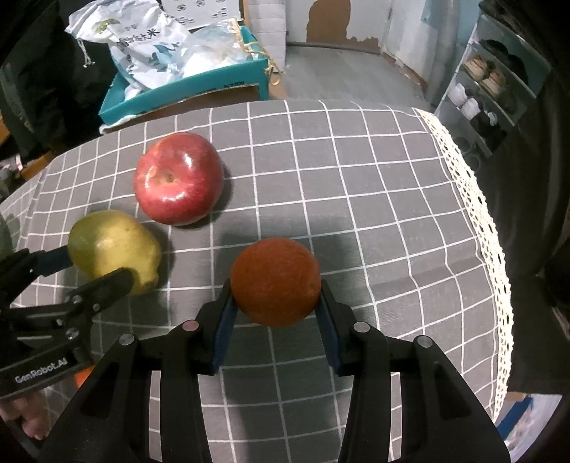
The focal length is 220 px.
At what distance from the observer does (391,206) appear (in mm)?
184

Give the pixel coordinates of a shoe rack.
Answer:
(499,82)

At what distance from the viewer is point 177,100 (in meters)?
0.34

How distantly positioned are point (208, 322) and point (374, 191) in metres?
0.18

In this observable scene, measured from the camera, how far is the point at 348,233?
0.590ft

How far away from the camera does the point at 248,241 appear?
18.2cm

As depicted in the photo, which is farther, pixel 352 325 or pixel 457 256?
pixel 457 256

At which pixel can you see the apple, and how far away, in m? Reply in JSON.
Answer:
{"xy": [178, 178], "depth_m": 0.139}

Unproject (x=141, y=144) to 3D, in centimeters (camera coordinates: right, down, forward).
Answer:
(-15.4, -9.9, 20.5)

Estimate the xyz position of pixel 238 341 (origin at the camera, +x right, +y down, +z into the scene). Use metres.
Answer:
(-0.028, 0.084, 0.150)

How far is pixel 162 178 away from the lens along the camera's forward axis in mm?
139

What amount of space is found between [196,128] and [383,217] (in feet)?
0.68

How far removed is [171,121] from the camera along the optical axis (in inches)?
8.10

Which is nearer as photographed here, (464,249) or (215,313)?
(215,313)

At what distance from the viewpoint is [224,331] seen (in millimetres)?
77

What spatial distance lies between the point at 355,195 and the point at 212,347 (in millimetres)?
173

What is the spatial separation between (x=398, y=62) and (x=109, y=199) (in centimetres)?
176.2

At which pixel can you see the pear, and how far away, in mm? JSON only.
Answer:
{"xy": [112, 249], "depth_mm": 115}

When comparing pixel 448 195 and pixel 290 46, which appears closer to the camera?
pixel 448 195

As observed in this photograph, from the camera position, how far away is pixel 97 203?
0.626 feet
